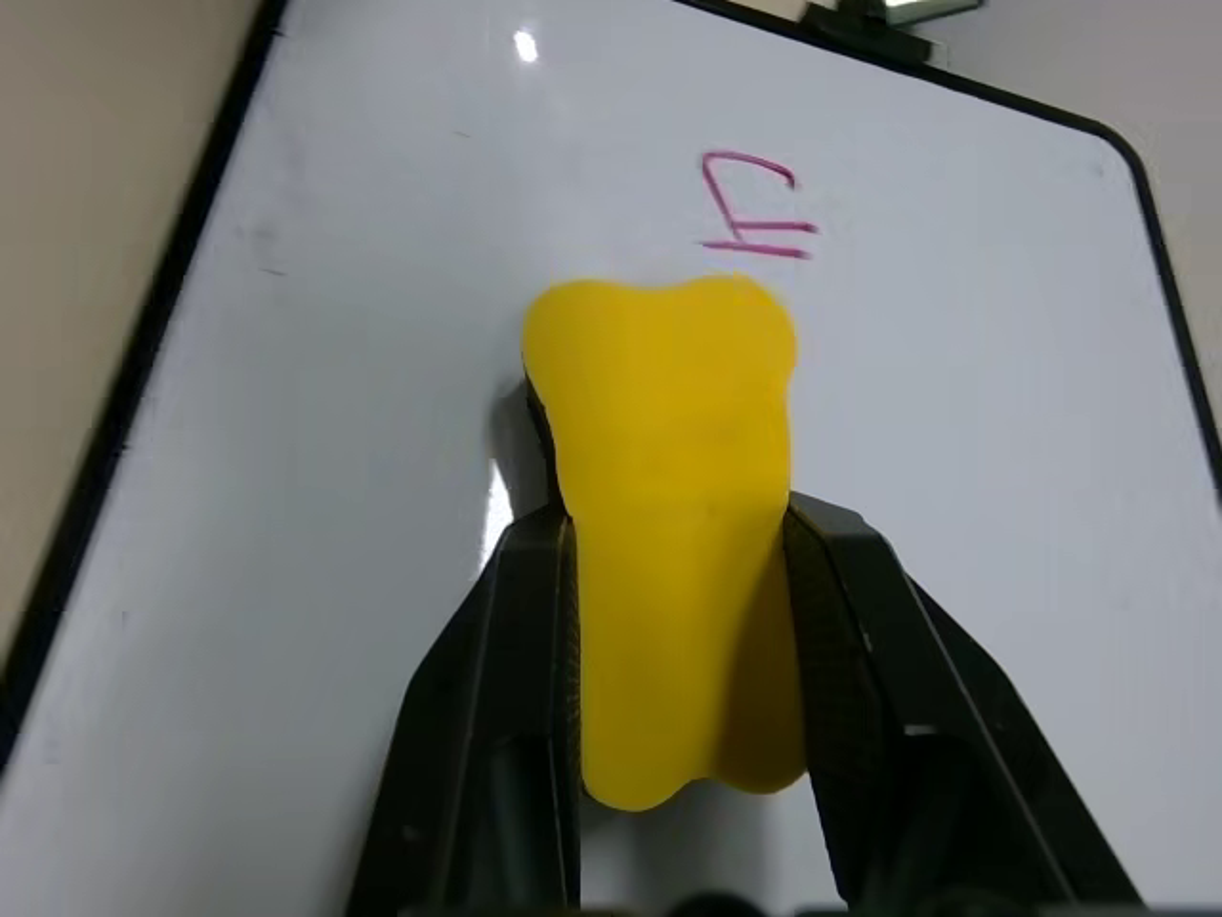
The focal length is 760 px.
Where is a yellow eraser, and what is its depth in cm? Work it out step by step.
Location: (659, 383)
Opposite edges: (657, 289), (672, 791)
Size in the image = √((672 − 657)² + (791 − 289)²) = 502 px
Actual size ≈ 6.4 cm
Depth = focal length × actual size / size in the image = 760 × 6.4 / 502 = 9.7 cm
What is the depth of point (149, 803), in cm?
8.6
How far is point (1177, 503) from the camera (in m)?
0.15
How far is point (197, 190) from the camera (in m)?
0.11
